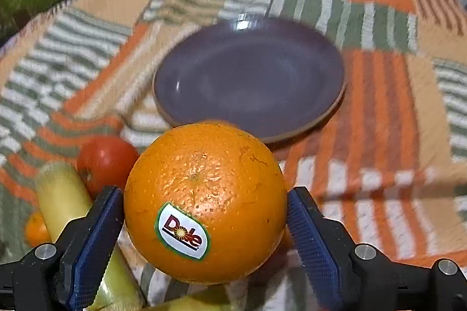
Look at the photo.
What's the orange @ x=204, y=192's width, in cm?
6.0 centimetres
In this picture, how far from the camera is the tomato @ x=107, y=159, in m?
0.198 metres
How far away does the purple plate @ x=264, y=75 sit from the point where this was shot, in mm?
301 millimetres
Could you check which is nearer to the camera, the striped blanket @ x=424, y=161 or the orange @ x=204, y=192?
The orange
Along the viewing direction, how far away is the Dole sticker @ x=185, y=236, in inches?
3.6 inches
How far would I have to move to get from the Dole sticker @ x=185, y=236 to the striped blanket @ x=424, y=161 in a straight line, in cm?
20.6 centimetres
